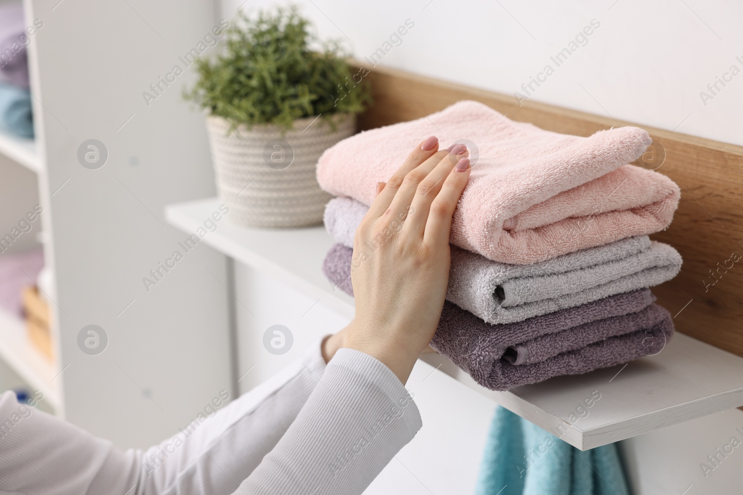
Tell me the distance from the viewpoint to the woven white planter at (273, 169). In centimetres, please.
The camera is separated from the woven white planter at (273, 169) by 118.2cm.
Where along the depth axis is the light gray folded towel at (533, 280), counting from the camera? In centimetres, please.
In camera coordinates, the light gray folded towel at (533, 280) has a depth of 78.3cm.
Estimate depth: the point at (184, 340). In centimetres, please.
Seen from the camera, the point at (184, 340) lies at a depth of 159.4cm.
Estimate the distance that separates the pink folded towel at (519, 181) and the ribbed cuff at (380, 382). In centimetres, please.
Between the pink folded towel at (519, 181) and the ribbed cuff at (380, 382), the distance is 20.3cm.
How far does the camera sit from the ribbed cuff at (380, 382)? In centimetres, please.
The estimated depth of the ribbed cuff at (380, 382) from the camera is 82.3cm.
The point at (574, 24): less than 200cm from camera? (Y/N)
Y
